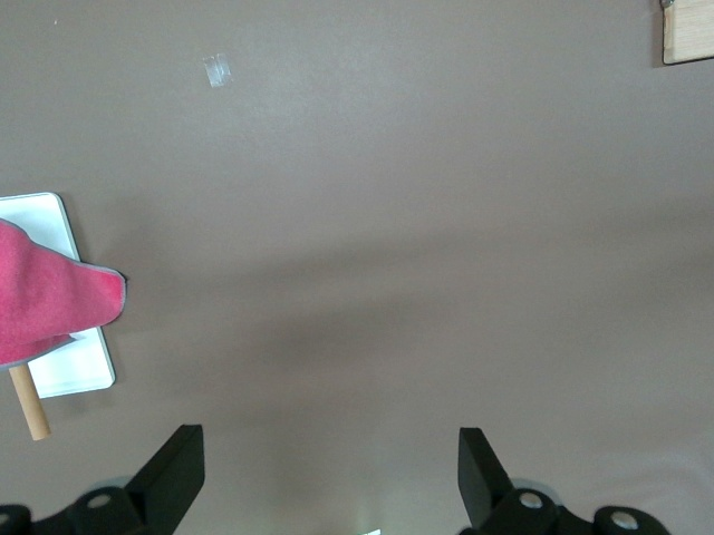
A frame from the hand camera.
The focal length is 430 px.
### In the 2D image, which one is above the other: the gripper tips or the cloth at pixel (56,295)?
the cloth at pixel (56,295)

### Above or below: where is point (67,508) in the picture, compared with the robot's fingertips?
below

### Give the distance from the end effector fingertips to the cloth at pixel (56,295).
0.402 meters

